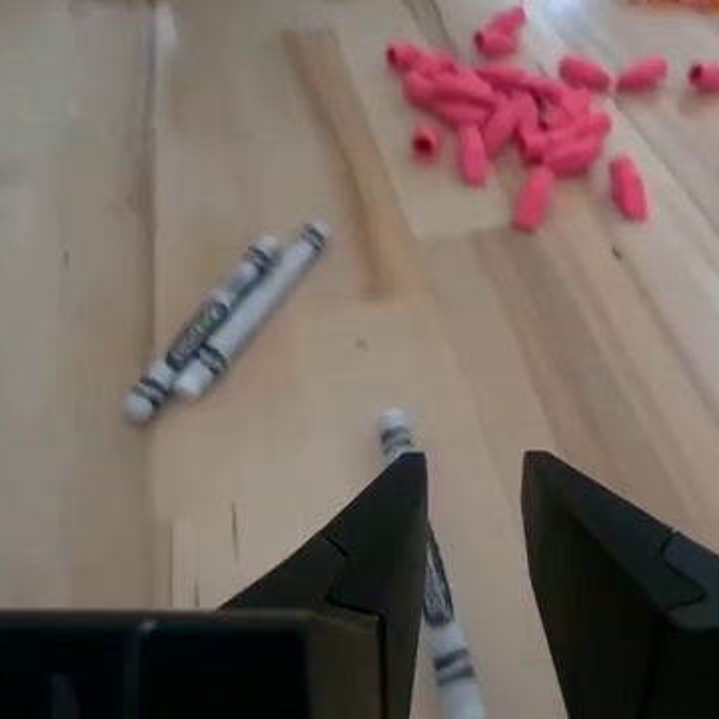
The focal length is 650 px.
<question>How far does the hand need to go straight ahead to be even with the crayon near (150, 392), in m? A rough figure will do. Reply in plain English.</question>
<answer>The forward distance from the fingertips along the gripper's axis to the crayon near (150, 392) is 0.08 m.</answer>
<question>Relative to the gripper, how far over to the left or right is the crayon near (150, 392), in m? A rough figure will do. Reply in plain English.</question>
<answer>The TCP must translate sideways to align with the crayon near (150, 392), by 0.09 m left.</answer>
